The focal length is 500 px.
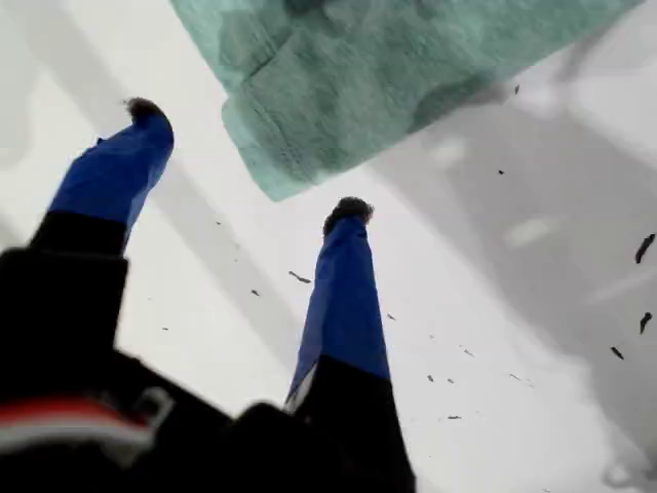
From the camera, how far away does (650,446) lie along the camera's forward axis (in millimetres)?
182

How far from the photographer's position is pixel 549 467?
0.210 m

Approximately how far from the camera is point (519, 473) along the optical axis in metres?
0.220

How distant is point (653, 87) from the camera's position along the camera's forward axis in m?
0.119

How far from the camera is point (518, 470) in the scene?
0.719 feet

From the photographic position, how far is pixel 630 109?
0.122 metres

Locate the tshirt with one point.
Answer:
(391, 71)

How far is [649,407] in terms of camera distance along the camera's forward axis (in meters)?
0.173
